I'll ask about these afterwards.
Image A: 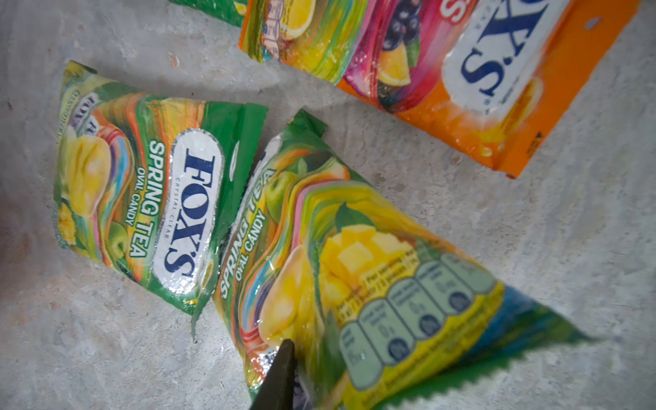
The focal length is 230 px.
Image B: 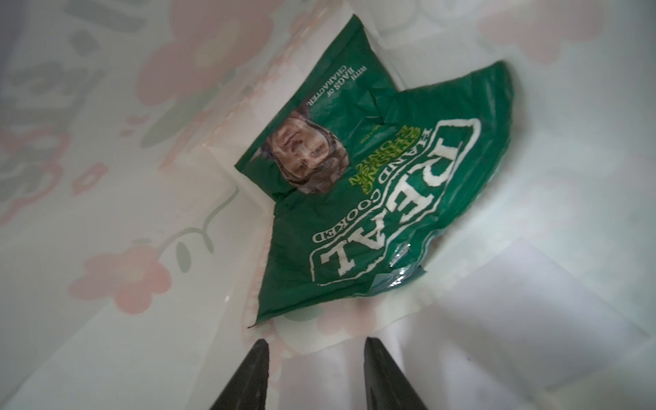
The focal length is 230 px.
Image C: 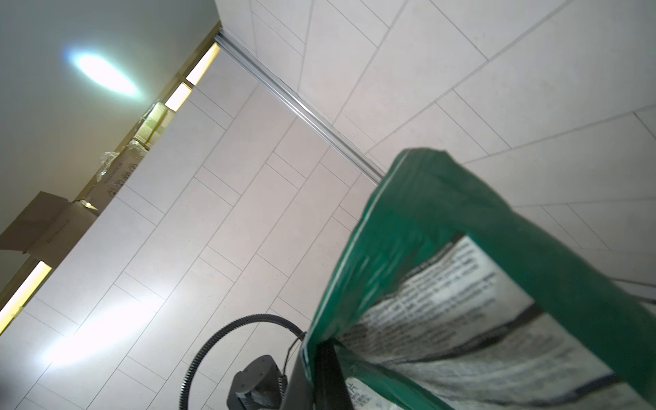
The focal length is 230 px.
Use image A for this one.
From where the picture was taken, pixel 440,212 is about 13.7 cm away.
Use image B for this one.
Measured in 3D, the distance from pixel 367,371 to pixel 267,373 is 3.7 cm.
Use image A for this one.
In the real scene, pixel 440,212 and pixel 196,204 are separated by 15.1 cm, point to point.
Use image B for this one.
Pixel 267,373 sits 8.6 cm from the camera.
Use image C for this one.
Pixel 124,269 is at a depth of 61.2 cm.
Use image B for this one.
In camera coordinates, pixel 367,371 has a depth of 8.6 cm.
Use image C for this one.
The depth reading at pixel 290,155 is 67.8 cm.
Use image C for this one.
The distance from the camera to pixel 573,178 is 32.3 cm.
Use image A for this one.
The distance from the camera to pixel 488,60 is 11.0 cm.
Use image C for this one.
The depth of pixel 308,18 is 38.8 cm.
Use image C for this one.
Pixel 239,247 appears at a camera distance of 66.4 cm.
